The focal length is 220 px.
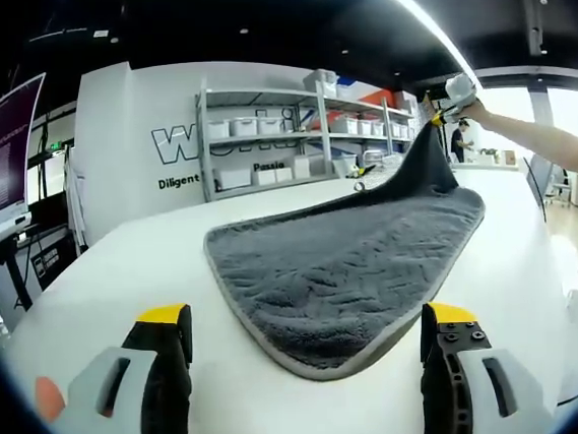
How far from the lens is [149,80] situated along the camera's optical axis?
6.317 ft

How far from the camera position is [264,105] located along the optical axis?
9.202ft

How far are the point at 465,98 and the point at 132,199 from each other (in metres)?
2.90

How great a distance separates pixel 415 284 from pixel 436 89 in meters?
6.86

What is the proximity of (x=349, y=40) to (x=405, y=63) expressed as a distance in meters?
1.68

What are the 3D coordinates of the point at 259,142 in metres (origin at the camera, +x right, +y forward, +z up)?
(-0.422, 2.868, 1.032)

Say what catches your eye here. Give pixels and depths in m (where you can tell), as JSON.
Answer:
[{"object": "grey towel", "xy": [331, 264], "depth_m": 0.225}, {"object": "white tabletop", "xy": [128, 264], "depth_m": 0.298}, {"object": "wall", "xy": [118, 142]}]

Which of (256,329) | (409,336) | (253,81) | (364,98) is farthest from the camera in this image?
(364,98)

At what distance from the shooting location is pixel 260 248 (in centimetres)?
30.2

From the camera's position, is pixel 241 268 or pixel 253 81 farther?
pixel 253 81

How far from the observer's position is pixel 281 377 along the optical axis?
100 millimetres

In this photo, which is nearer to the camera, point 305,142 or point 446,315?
point 446,315

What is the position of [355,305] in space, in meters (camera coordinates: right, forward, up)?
(0.050, 0.151, -0.069)

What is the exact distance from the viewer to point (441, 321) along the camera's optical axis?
2.78 inches

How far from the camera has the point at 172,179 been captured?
2352mm

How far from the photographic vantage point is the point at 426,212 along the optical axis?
1.146 feet

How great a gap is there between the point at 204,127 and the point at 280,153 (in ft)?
4.51

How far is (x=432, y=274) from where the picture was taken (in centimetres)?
16.4
